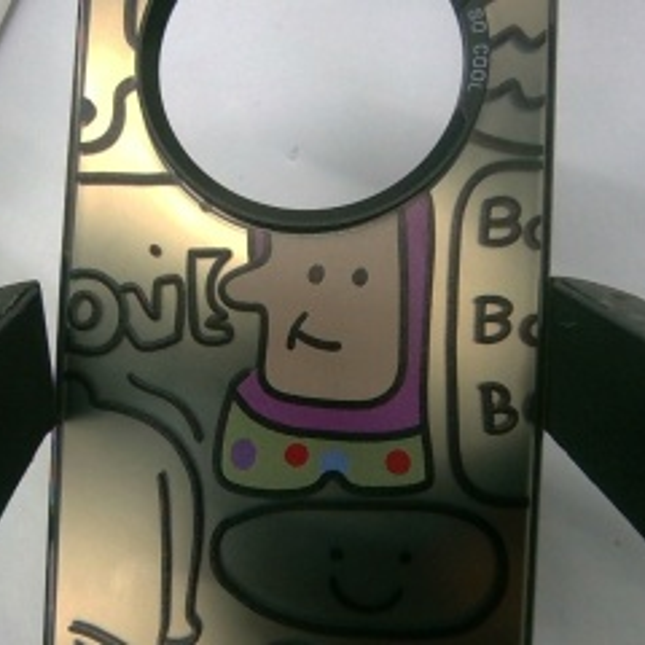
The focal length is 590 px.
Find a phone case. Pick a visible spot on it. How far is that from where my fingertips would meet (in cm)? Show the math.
Where the fingertips would meet: at (295, 356), depth ~ 11.2 cm
Phone case: at (299, 434), depth ~ 8.5 cm
Forward = object depth - fingertip depth = 8.5 - 11.2 = -2.7 cm
Right of the fingertips ~ -0.1 cm
Down from the fingertips ~ 1.0 cm
Total distance = sqrt(forward**2 + right**2 + down**2) = sqrt((-2.7)**2 + (-0.1)**2 + 1.0**2) = 2.9 cm
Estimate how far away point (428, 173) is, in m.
0.09
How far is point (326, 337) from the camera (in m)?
0.09
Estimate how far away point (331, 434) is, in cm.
8.5
